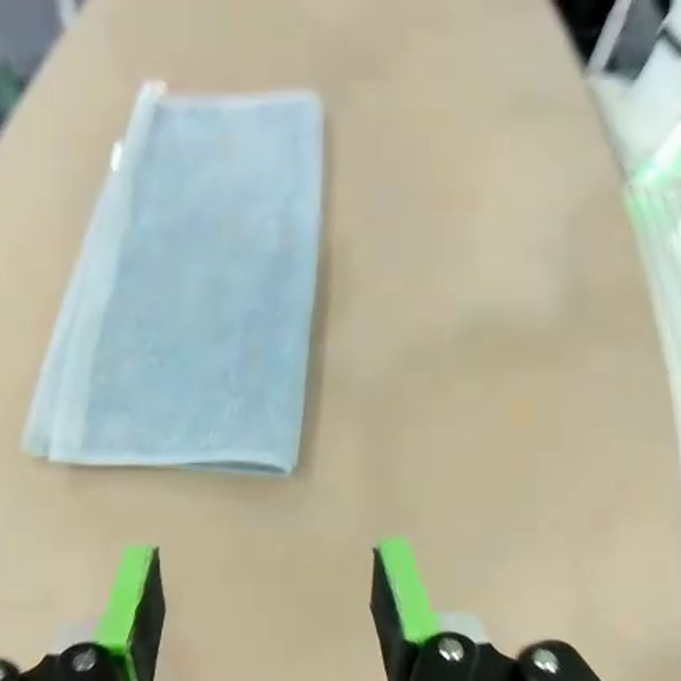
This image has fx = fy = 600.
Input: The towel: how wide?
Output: approx. 7.1 inches
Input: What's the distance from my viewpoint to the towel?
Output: approx. 16.8 inches
